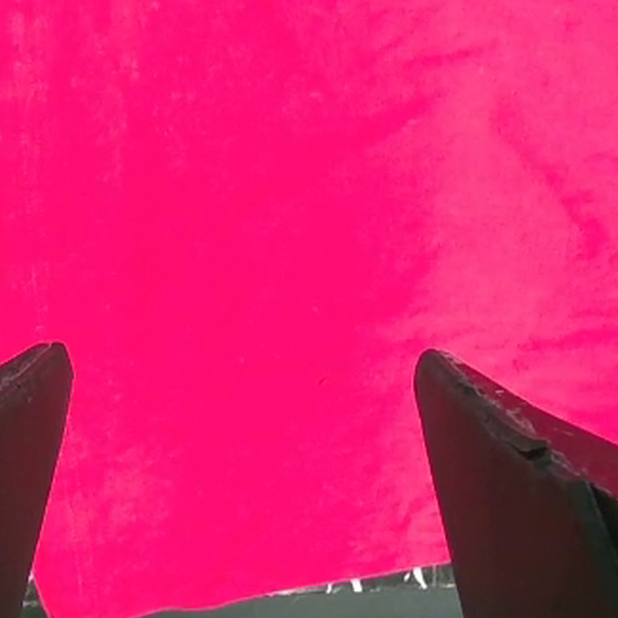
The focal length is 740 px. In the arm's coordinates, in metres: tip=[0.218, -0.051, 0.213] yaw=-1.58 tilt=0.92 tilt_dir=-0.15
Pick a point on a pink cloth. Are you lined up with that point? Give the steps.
Pink cloth: pixel (355, 88)
Spot straight below the gripper: (169, 329)
Error right in the image ≈ 0.090 m
Error up in the image ≈ 0.120 m
Image right, in the arm's axes = (cos(yaw), sin(yaw)) = (cos(-1.58), sin(-1.58)) = (-0.009, -1.000)
Image up, in the arm's axes = (-sin(yaw), cos(yaw)) = (1.000, -0.009)
Move = error right × image right + error up × image up = 0.090 × (-0.009, -1.000) + 0.120 × (1.000, -0.009) = (0.119, -0.091) m
Target = tip + move = (0.218, -0.051) + (0.119, -0.091) = (0.337, -0.142) m
Distance to move = √(0.119² + (-0.091)²) = 0.150 m
Lined up (within 0.02 m)? 0.150 ≥ 0.02, so no
